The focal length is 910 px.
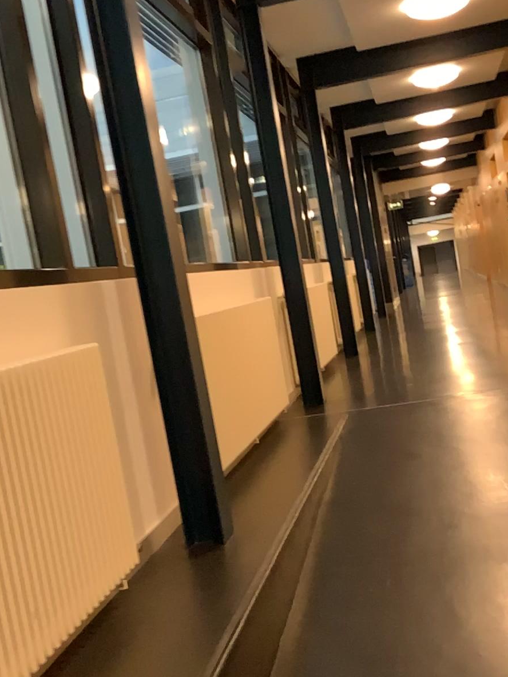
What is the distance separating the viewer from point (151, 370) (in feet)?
11.5

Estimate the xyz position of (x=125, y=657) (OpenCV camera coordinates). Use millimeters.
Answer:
(-350, 870, 2464)

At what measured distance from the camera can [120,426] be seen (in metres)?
3.40

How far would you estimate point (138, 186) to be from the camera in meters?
3.40

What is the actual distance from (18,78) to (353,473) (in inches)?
98.9

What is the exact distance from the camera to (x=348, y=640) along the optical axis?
2930mm

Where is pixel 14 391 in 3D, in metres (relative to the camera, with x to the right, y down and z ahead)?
(-0.62, 0.14, 2.35)

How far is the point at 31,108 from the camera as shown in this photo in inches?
130

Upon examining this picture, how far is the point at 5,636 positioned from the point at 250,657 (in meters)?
0.84

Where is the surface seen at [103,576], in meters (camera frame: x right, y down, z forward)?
(-0.45, 0.71, 2.72)

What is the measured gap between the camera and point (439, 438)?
194 inches

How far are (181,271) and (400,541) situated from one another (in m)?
1.39

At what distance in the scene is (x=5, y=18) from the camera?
10.4 feet

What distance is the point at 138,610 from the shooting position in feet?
9.26

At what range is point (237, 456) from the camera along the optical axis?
4.46 metres
